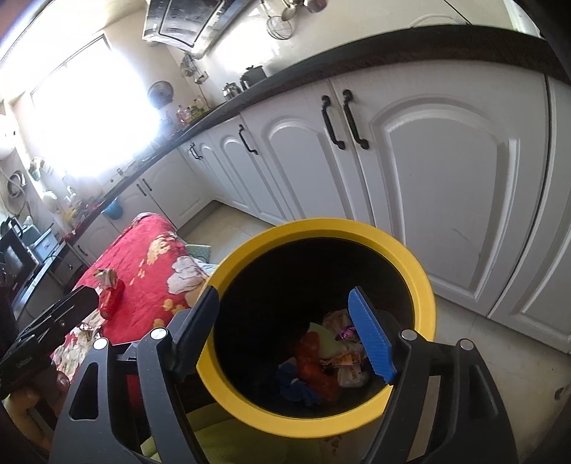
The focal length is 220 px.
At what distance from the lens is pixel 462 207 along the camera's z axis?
0.305m

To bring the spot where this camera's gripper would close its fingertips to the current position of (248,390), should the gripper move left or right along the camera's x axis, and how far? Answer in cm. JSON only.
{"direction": "left", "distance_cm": 4.3}

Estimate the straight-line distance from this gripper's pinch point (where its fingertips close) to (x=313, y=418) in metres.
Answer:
0.130

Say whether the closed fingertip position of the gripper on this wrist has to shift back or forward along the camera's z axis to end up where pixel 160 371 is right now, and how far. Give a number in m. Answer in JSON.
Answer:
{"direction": "back", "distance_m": 0.077}

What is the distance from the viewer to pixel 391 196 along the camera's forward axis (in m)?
0.444

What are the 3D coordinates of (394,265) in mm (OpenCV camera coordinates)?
(135, 38, 240)

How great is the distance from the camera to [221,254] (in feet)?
4.444

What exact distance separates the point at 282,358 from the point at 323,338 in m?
0.092

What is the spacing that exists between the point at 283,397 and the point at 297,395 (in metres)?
0.023

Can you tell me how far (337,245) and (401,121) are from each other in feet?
0.793

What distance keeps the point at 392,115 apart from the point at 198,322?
396mm

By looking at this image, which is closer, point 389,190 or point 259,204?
point 389,190

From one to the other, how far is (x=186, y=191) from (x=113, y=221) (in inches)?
27.57

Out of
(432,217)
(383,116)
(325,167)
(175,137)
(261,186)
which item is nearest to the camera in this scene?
(383,116)

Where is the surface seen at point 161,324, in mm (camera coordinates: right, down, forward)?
(-159, 117, 236)

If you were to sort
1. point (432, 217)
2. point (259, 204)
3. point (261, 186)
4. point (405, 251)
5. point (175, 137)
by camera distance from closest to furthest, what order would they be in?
point (405, 251)
point (432, 217)
point (261, 186)
point (259, 204)
point (175, 137)

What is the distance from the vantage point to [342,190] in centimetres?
56.5

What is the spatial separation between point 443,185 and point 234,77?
5.351 ft

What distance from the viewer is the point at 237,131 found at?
2.425 feet

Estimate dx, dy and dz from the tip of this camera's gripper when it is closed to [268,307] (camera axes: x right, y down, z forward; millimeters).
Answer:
(-27, 83, 218)

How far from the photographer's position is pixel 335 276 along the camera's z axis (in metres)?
0.347

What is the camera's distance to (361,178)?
47.8 centimetres

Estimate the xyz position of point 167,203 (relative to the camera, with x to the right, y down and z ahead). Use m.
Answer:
(-0.988, -0.261, 1.659)

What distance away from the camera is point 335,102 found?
0.373 metres

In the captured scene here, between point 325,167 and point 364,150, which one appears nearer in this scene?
point 364,150

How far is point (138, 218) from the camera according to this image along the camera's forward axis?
28.64 inches

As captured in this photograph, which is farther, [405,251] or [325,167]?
[325,167]
